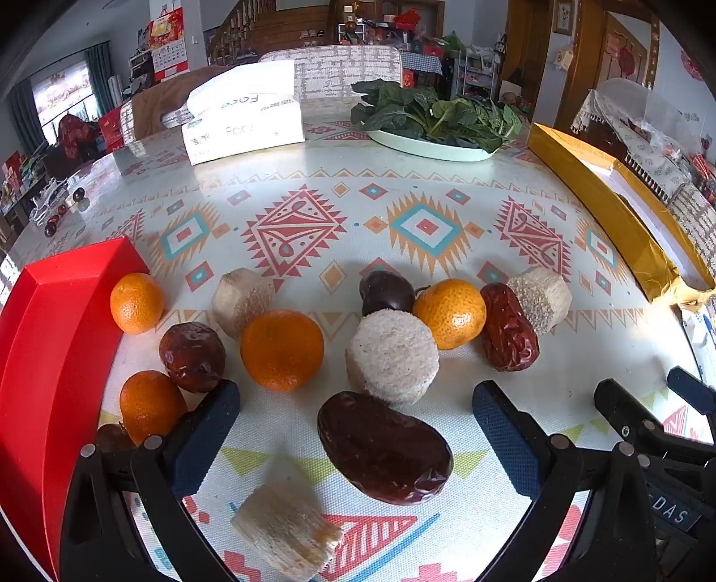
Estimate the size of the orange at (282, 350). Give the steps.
Physical span ≈ 3.3 cm
Edge pixels: (282, 310), (282, 391)
Span in the image = 391 - 310 = 81 px
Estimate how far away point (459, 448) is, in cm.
9.9
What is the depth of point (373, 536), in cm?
7.8
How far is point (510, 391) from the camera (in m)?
0.112
